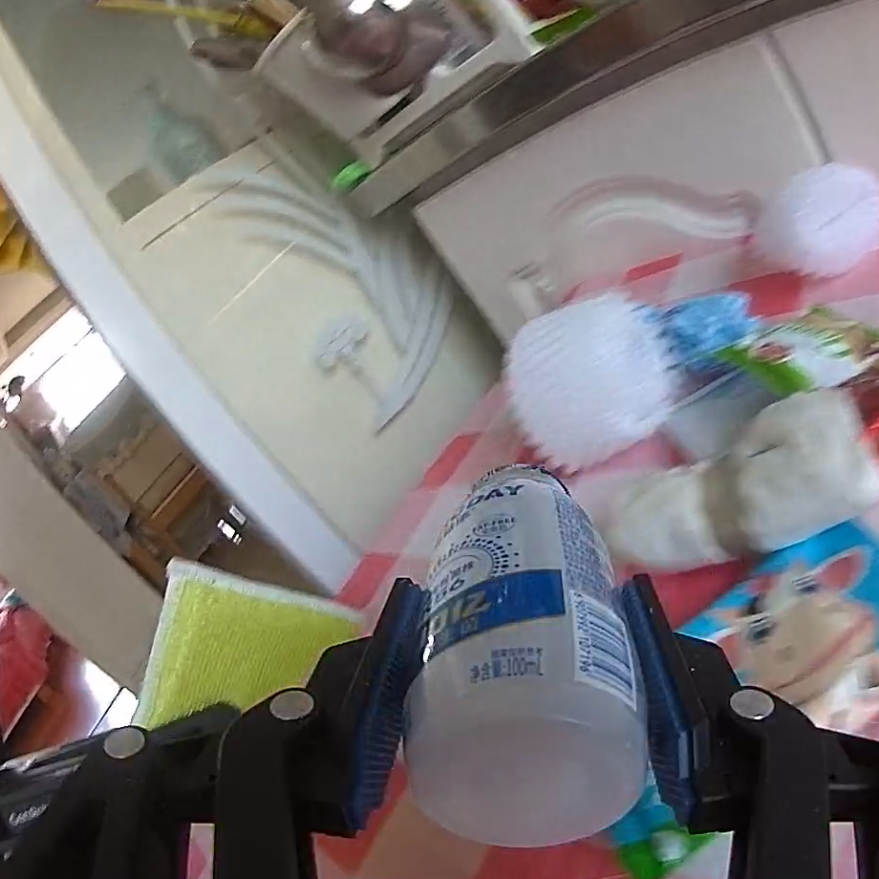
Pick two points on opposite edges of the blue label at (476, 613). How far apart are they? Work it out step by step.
Actual span ≈ 2.4 cm
Edges: (428, 629), (562, 585)
Apparent span = √((562 - 428)² + (629 - 585)²) = 141 px
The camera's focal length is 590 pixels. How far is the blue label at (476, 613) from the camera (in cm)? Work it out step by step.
Depth = focal length · actual span / apparent span = 590 · 2.4 / 141 = 10.0 cm
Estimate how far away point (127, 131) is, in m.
0.442
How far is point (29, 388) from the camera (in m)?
3.435
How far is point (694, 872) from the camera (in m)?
0.127
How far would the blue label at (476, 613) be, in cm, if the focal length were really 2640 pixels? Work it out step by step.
Depth = focal length · actual span / apparent span = 2640 · 2.4 / 141 = 44.9 cm
